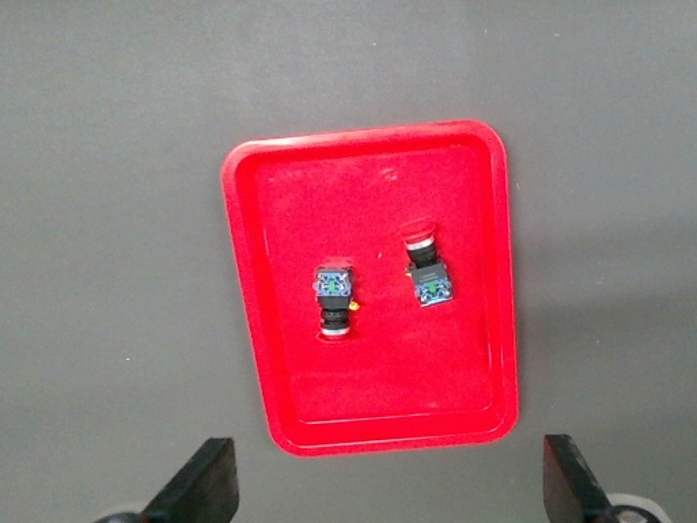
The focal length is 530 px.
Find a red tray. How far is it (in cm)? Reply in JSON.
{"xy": [419, 375], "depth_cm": 56.9}
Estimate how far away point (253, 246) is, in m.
0.51
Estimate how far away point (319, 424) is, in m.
0.58
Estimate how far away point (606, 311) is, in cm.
55.3
